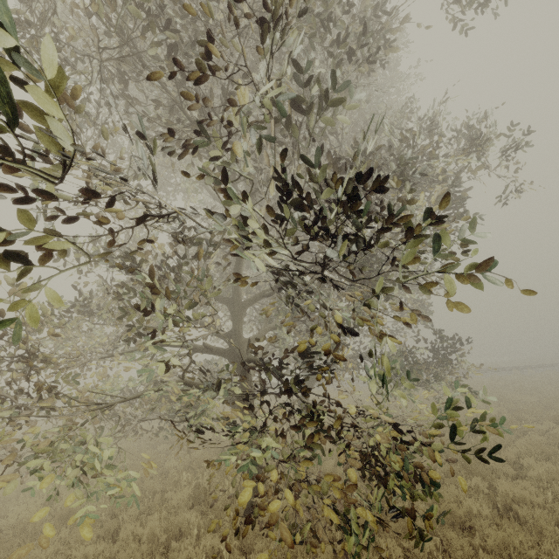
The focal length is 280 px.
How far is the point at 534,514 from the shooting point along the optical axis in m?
5.42

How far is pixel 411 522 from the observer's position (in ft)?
9.36

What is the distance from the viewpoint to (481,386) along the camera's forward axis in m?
20.7

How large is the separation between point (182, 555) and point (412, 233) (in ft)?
21.3

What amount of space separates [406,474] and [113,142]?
1110cm

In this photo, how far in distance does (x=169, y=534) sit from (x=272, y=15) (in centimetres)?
832

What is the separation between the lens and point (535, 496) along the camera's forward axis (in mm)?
5840

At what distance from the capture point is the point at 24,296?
13.3 ft

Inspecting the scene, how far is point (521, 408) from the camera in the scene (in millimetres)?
14570

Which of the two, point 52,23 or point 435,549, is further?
point 435,549

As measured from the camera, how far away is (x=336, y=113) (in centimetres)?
382

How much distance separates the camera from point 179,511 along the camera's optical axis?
6539 millimetres

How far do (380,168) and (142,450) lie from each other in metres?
13.0

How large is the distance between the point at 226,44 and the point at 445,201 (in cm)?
192

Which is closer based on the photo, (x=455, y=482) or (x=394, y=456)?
(x=394, y=456)

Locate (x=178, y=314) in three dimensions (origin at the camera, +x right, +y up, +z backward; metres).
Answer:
(-1.35, -0.46, -3.74)

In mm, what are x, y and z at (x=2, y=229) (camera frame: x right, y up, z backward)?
(-1461, 265, -1473)

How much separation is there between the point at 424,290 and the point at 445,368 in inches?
427

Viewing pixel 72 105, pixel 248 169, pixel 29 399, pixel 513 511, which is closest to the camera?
pixel 72 105

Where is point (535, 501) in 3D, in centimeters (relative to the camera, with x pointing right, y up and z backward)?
(534, -463, -582)

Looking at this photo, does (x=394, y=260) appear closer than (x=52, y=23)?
Yes

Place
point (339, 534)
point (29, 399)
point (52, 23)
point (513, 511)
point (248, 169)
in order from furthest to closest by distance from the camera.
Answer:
point (513, 511) > point (339, 534) > point (29, 399) > point (52, 23) > point (248, 169)

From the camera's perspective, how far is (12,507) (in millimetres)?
7043
